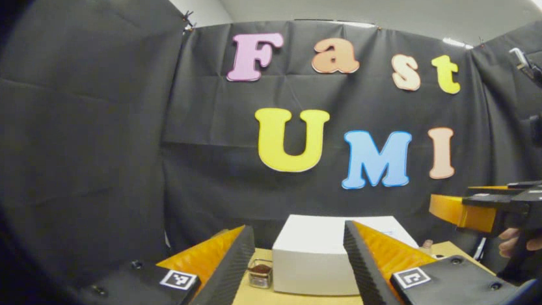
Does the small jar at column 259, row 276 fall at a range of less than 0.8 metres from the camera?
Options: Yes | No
Yes
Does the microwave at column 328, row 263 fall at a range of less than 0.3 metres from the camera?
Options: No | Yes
No
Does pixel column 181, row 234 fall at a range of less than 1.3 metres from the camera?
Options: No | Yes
Yes
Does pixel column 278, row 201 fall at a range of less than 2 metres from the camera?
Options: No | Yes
Yes
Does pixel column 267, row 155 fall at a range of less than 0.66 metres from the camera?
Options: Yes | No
No
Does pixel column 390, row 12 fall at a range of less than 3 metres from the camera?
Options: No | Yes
Yes
